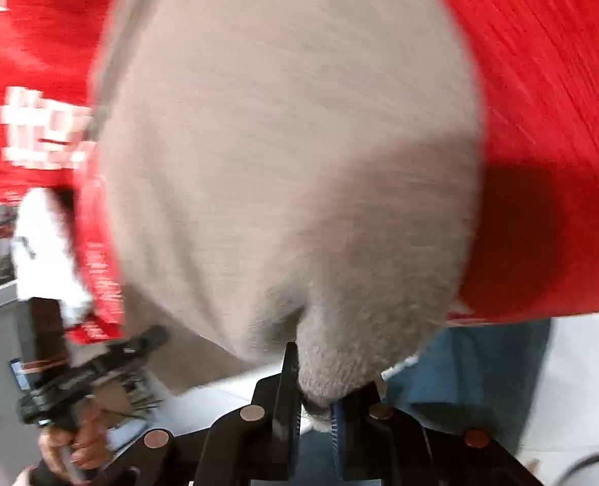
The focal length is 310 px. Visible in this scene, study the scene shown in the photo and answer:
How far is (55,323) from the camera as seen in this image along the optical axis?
0.655 ft

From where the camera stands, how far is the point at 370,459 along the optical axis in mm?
57

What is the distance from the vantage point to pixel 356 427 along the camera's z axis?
6.6 cm

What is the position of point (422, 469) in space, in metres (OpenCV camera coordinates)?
(0.024, 0.044, 0.046)

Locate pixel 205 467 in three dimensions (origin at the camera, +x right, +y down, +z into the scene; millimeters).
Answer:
(-20, 46, 50)

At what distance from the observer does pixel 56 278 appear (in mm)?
850

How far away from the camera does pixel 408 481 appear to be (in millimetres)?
44

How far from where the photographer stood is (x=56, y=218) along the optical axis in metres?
0.841

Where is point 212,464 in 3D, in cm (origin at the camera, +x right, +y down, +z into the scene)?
(-1.9, 4.6, 5.1)

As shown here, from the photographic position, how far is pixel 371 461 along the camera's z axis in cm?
5.7

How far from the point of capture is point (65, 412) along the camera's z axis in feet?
0.526

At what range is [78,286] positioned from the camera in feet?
2.824
